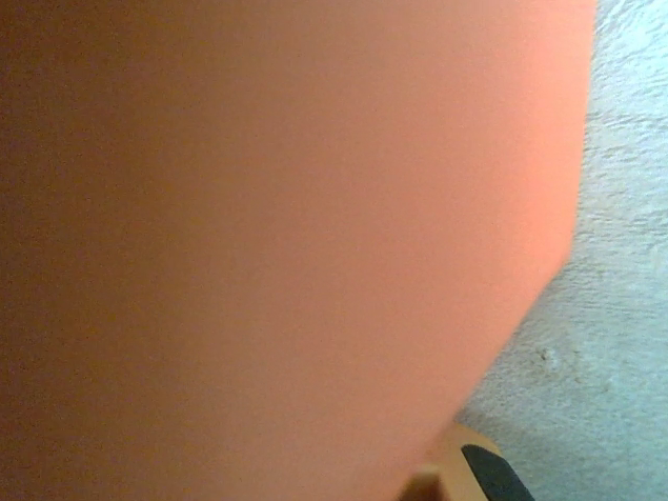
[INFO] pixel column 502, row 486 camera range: 2 inches.
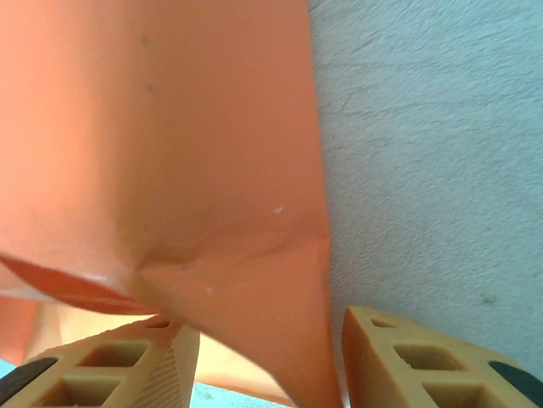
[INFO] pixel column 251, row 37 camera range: 4 inches.
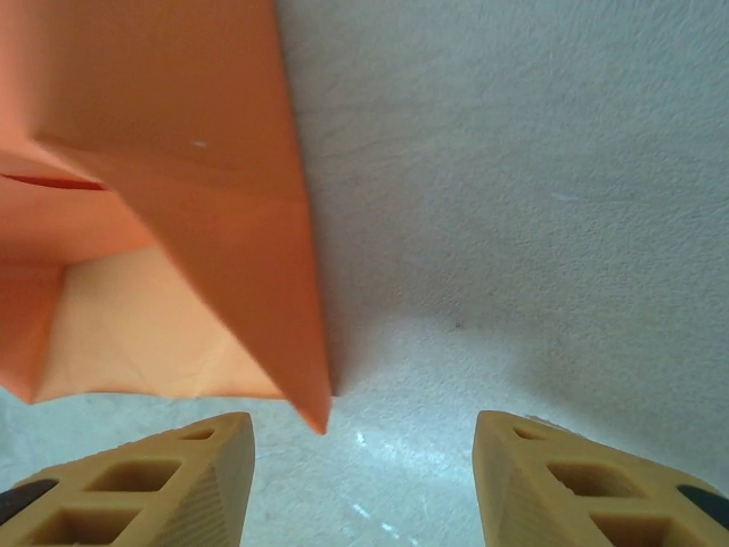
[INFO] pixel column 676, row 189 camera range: 3 inches.
